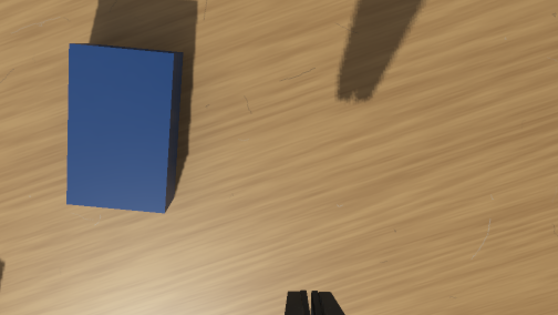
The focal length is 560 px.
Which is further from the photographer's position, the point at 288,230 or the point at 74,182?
the point at 288,230

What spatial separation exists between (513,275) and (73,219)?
0.465 ft

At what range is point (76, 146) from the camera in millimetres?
154

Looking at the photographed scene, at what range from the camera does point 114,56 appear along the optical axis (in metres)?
0.15

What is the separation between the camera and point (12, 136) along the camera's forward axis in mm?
170

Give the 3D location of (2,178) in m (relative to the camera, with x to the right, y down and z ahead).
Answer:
(-0.086, 0.006, 0.173)

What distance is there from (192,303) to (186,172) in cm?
4.4

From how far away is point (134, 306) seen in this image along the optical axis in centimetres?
18.2

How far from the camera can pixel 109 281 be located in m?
0.18

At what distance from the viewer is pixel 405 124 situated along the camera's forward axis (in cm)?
17.2

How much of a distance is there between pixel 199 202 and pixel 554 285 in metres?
0.12

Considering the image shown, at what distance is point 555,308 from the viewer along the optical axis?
185 millimetres

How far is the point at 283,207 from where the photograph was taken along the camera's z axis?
0.18 m

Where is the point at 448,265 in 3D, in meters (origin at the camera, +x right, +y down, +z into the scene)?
(0.054, 0.035, 0.181)

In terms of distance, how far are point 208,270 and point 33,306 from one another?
6.0 cm
